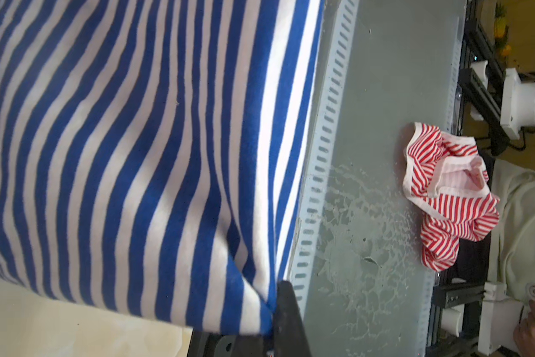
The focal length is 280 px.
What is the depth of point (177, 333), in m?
0.220
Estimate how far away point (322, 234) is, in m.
0.326
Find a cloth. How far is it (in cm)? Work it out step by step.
Position in the image: (445, 187)
Opposite edges: (411, 201), (487, 181)
Span in pixels = sqrt((487 - 411)**2 + (201 - 181)**2) = 79 px
True span ~ 13.5 cm
Depth = focal length * true span / span in pixels = 280 * 13.5 / 79 = 47.8 cm
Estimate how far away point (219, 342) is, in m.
0.248
